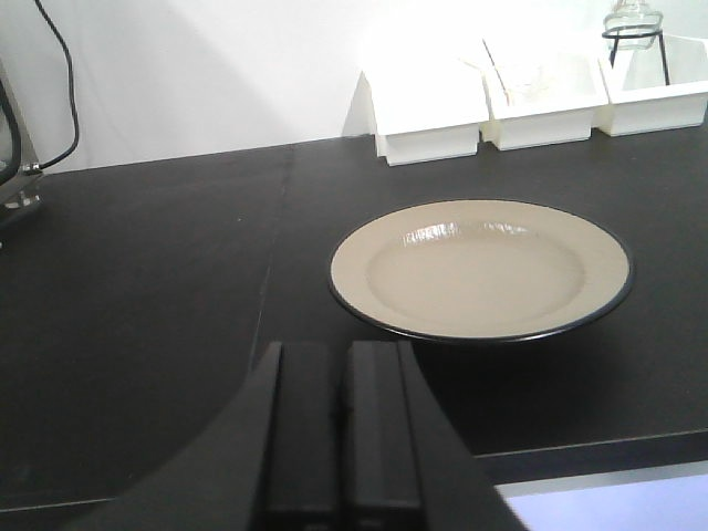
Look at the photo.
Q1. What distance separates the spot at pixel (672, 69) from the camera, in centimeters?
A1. 81.6 centimeters

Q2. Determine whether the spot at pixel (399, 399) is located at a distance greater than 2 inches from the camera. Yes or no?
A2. Yes

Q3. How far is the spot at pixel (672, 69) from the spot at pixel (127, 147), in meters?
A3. 0.900 meters

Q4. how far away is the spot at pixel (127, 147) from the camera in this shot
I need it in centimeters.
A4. 99.8 centimeters

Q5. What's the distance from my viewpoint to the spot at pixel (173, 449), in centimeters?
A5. 34.5 centimeters

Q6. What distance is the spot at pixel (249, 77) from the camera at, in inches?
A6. 37.4 inches

